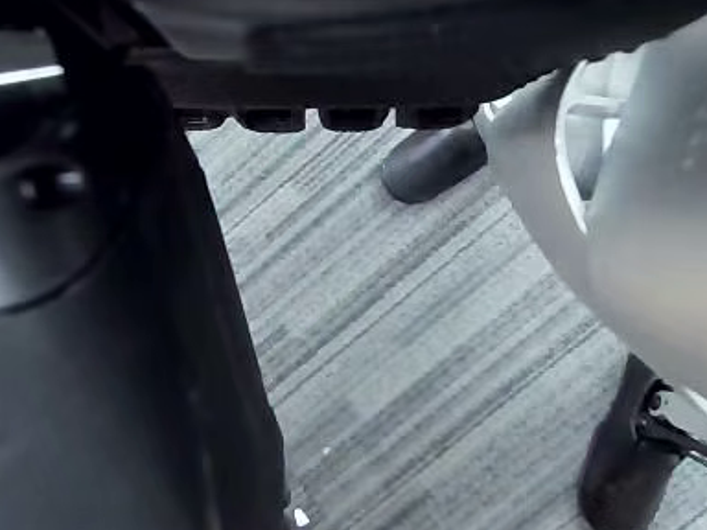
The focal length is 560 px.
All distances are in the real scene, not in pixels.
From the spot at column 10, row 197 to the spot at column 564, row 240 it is 16.0 centimeters.
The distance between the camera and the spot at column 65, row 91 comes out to 4.5 centimeters.
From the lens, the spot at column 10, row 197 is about 4.0 centimeters away.
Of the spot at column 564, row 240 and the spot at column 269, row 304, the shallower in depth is the spot at column 564, row 240.
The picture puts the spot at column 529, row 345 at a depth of 59.7 centimeters.
